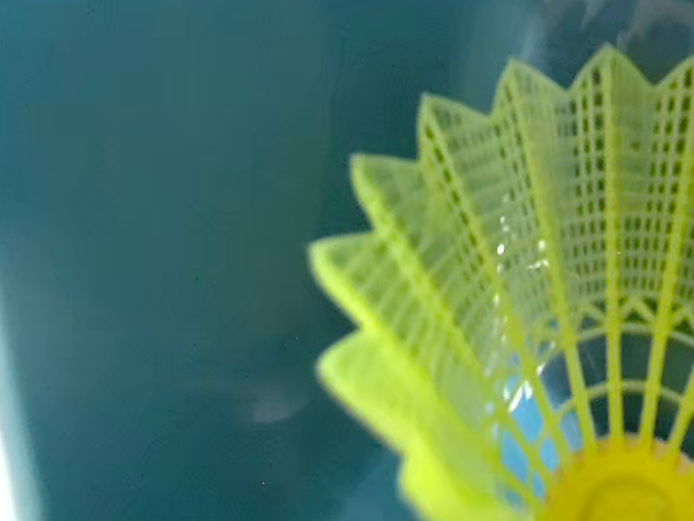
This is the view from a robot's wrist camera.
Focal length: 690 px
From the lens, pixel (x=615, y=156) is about 89 mm away.
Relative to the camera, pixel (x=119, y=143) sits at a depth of 74 mm.
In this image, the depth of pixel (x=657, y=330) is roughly 93 mm.
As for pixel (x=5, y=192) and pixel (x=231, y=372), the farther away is pixel (x=231, y=372).
